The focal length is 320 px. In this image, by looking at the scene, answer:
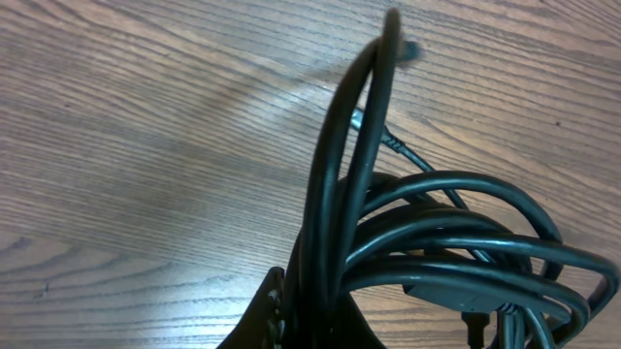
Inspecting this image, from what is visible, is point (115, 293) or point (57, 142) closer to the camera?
point (57, 142)

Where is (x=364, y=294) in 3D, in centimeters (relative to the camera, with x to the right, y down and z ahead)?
(4.7, 10.5, 27.7)

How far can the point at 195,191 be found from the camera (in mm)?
229

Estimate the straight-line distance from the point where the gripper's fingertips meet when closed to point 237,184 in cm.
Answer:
15.2

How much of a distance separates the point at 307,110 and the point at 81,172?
161 mm

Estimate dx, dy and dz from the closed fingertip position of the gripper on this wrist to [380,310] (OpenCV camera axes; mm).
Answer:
(64, 89, 189)

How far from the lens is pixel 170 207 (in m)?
0.228

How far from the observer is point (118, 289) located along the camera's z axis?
0.232m

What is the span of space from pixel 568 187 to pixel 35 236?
449 millimetres

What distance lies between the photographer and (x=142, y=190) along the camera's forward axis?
8.73 inches

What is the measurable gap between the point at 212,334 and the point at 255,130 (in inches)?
6.65

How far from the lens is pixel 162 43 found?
20.7 cm

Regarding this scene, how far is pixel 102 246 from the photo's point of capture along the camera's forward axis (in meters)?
0.223

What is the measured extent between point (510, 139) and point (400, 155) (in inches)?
4.31

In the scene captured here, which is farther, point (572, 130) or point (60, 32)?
point (572, 130)

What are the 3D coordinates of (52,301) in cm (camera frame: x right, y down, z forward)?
(-18.5, 9.1, 22.4)

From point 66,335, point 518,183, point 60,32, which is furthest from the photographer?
point 518,183

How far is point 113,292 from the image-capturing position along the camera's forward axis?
231 mm

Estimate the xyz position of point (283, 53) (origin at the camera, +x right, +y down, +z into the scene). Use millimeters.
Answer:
(-20, -86, 224)

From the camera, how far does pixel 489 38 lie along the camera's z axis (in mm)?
255

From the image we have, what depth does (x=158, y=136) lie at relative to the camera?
21.7 cm

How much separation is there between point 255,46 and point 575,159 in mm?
312

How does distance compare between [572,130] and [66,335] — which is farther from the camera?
[572,130]

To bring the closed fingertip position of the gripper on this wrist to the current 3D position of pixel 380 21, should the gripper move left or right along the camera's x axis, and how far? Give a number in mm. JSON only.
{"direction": "right", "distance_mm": 53}

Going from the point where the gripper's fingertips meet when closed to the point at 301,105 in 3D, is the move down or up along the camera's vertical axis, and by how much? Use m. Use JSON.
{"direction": "up", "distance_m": 0.085}

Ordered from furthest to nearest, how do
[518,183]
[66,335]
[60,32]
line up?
1. [518,183]
2. [66,335]
3. [60,32]

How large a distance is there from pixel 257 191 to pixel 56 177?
0.134 meters
